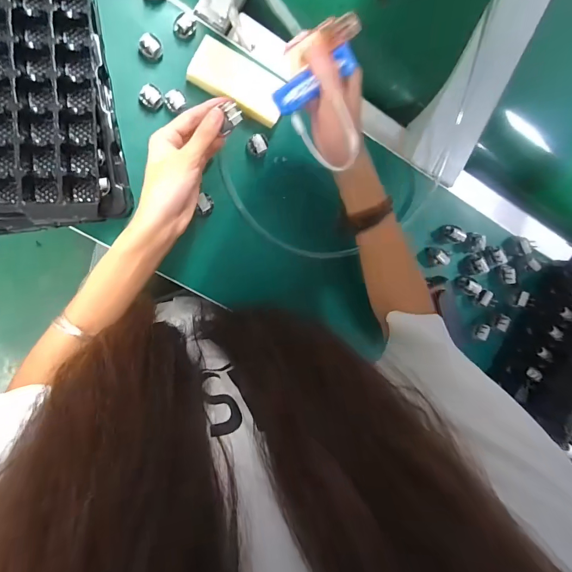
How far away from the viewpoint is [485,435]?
283 millimetres

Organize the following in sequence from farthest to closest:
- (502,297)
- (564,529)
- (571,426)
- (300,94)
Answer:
1. (502,297)
2. (571,426)
3. (300,94)
4. (564,529)

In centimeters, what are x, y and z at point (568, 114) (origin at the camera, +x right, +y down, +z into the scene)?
(48.6, -30.7, 66.5)

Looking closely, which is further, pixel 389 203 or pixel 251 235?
pixel 251 235

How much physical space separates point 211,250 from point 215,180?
9.0 centimetres

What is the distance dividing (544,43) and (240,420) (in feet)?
2.792

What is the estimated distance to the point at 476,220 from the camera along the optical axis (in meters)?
0.560

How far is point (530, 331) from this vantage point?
1.898ft

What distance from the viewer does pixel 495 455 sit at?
0.885 feet

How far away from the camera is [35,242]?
1.022 meters

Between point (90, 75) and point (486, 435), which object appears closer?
point (486, 435)

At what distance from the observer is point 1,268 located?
988 mm

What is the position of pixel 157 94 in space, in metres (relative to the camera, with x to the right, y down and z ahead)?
(-0.150, -0.222, 0.376)

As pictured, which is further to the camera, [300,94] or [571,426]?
[571,426]

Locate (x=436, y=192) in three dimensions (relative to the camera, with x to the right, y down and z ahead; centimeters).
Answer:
(20.4, -13.5, 51.9)

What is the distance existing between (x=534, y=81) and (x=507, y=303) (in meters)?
0.449

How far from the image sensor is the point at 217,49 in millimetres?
382

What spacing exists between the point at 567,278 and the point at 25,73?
729 mm

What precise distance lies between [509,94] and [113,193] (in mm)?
785

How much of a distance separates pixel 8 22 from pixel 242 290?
37.9 cm

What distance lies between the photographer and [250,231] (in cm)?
45.6

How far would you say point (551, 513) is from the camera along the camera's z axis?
9.38 inches

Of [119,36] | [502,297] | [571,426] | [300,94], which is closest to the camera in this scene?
[300,94]
